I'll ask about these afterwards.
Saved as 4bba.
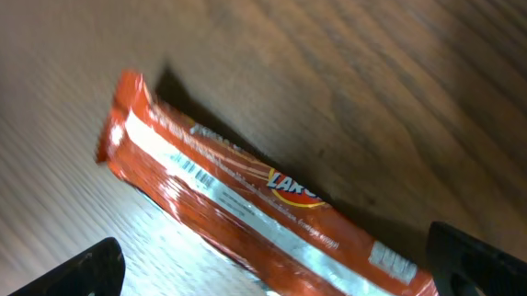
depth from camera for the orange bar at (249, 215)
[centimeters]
roughly 13.5 cm
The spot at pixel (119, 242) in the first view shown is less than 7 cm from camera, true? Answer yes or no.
no
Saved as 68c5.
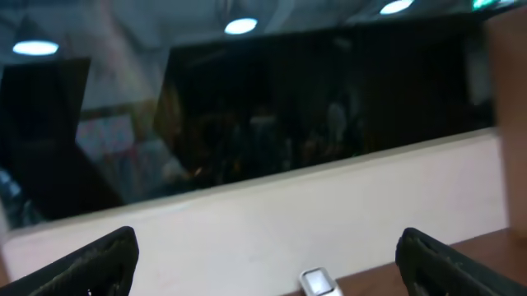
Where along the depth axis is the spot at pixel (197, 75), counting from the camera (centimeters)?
roughly 77.6 cm
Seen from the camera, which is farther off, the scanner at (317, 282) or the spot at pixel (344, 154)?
the spot at pixel (344, 154)
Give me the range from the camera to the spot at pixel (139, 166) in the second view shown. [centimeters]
roughly 76.6 cm
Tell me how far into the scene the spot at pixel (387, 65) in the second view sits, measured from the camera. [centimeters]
roughly 89.4 cm
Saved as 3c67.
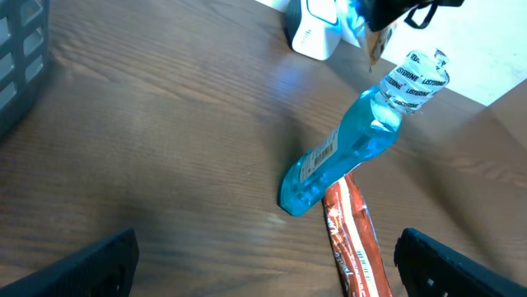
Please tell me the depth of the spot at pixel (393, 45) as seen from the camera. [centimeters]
roughly 68.2 cm
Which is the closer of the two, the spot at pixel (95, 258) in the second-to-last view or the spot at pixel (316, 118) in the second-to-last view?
the spot at pixel (95, 258) in the second-to-last view
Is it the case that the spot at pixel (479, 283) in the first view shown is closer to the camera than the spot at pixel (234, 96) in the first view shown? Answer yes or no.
yes
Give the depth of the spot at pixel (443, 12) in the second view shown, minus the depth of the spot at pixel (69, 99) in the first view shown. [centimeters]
75.0 cm
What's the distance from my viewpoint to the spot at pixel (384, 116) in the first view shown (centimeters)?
roughly 14.5 cm
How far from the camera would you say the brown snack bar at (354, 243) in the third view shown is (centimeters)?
roughly 26.6 cm
